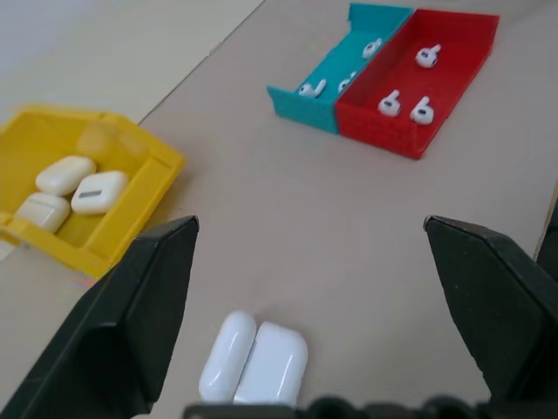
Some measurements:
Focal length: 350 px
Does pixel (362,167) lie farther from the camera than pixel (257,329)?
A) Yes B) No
A
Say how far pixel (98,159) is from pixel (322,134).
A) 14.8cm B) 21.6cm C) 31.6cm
B
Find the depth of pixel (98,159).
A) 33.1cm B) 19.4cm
A
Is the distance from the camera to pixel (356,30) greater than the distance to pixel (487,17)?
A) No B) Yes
B
